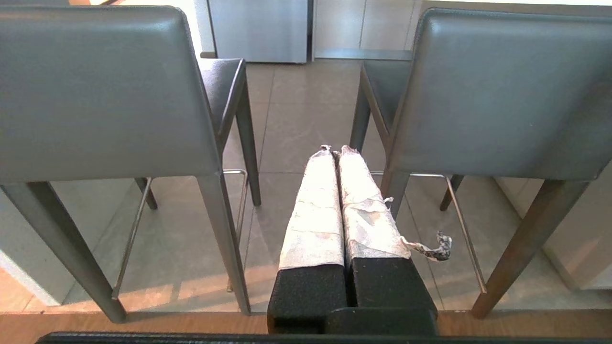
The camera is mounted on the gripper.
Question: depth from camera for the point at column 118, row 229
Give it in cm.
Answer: Approximately 107.1 cm.

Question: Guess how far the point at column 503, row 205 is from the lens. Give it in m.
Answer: The point at column 503, row 205 sits about 1.207 m away.

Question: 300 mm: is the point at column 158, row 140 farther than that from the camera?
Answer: yes

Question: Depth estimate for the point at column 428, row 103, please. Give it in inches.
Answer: It's 17.8 in away.

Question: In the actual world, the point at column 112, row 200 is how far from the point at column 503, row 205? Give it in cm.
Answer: I get 147.2 cm.

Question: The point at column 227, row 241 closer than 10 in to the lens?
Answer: no

